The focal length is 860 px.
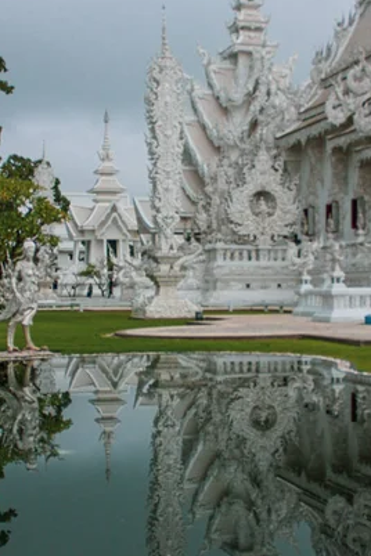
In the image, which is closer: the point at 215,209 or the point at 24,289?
the point at 24,289

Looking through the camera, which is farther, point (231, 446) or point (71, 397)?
point (71, 397)

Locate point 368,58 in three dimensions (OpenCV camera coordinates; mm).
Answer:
(6465, -7735, 30933)

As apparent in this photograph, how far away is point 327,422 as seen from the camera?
7.22 meters

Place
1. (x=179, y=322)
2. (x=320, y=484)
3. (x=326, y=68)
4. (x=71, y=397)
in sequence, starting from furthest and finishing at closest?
1. (x=326, y=68)
2. (x=179, y=322)
3. (x=71, y=397)
4. (x=320, y=484)

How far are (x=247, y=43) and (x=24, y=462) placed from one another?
3467 cm

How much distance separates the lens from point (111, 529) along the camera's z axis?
4505 millimetres

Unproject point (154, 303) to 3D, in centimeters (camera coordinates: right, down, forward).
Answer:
(-84, 69, 2319)

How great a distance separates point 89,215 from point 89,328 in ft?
129

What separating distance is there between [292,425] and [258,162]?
26886mm

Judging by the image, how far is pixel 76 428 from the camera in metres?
7.23

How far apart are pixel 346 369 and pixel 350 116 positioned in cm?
2022

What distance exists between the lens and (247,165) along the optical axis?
3456cm

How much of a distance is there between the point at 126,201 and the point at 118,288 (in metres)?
23.3

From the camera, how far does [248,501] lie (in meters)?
4.88

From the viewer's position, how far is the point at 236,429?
6.89 metres

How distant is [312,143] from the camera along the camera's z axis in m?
33.1

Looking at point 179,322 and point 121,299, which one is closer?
point 179,322

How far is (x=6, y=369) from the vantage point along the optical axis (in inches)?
441

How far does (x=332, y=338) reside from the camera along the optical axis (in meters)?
15.0

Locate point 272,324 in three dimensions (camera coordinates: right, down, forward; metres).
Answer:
(1.96, 1.05, 19.62)

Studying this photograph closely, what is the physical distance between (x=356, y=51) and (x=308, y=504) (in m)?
29.5

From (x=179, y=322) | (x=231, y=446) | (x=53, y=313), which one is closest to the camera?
(x=231, y=446)
